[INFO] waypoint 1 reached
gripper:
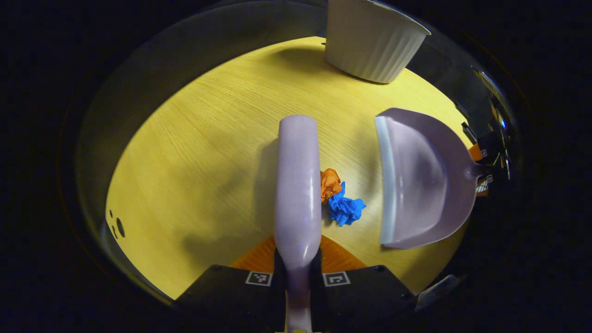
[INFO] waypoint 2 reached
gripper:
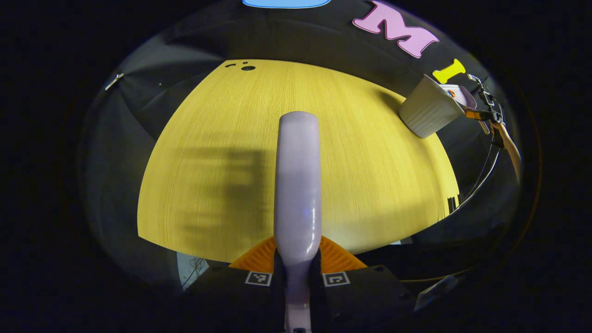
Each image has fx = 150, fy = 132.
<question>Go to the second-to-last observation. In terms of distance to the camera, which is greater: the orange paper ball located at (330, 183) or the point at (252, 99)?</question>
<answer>The point at (252, 99)</answer>
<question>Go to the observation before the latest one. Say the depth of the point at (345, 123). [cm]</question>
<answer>About 17.5 centimetres</answer>
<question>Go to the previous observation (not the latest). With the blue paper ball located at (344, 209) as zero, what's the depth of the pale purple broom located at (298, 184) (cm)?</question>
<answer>About -2.2 centimetres</answer>
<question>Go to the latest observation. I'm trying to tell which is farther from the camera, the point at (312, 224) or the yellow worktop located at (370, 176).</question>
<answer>The yellow worktop located at (370, 176)</answer>
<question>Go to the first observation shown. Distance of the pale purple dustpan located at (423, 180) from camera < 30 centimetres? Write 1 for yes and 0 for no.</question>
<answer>1</answer>
